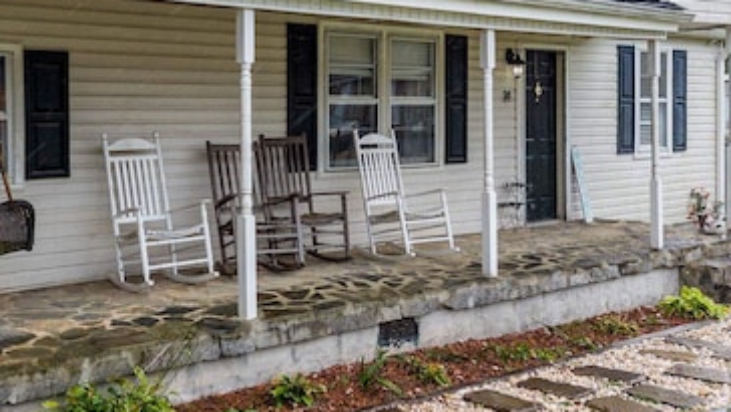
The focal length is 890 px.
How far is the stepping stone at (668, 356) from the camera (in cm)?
596.7
